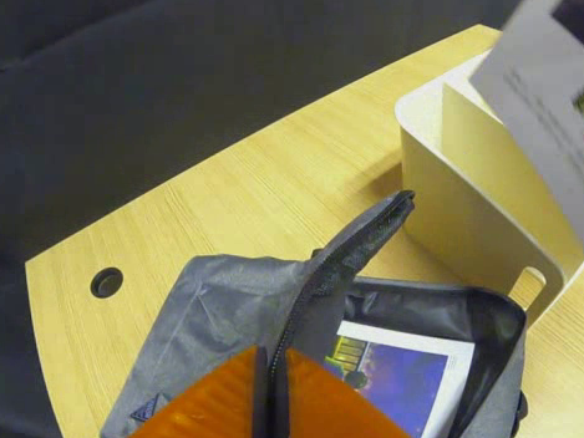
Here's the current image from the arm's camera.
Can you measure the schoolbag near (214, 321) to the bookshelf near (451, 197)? 12.2 inches.
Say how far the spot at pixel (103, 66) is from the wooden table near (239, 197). 12.5 inches.
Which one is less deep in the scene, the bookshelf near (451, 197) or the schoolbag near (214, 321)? The bookshelf.
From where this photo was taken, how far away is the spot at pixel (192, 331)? 17.8 inches.
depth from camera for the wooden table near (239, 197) 25.5 inches.
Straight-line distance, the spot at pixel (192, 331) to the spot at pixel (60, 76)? 16.3 inches.
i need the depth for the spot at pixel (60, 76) 17.0 inches.
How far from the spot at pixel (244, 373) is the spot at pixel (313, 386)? 0.9 inches.
